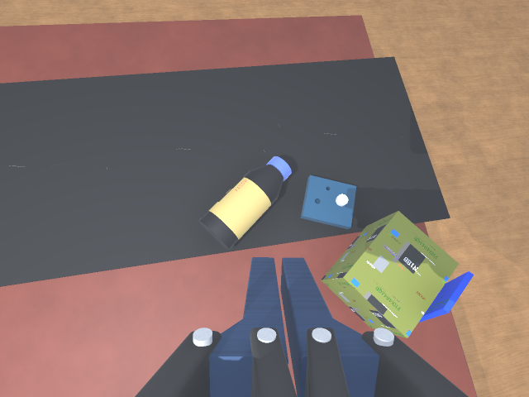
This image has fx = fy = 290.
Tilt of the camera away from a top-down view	18°
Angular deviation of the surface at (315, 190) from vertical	90°
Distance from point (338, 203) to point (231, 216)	5 inches
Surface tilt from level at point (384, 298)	0°
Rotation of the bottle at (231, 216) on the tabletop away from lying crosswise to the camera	48°
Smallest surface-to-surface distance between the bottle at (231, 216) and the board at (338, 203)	1 inch
